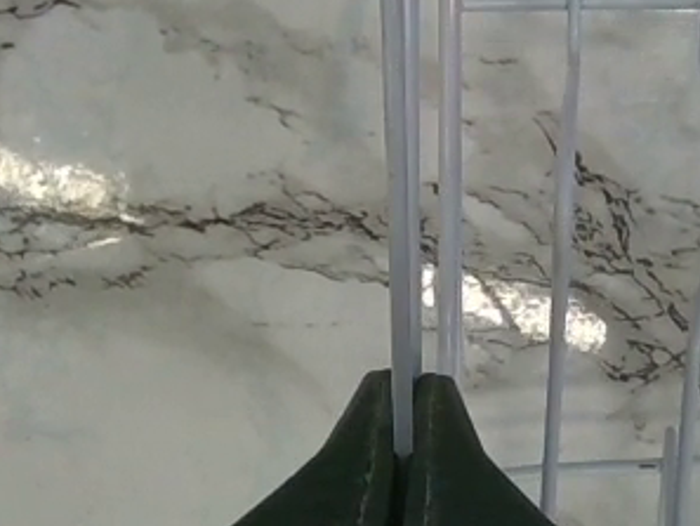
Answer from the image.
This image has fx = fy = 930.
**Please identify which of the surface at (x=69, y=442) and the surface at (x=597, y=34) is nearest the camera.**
the surface at (x=597, y=34)

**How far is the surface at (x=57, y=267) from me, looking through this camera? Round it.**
23 centimetres

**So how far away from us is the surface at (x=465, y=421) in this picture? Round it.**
12 centimetres

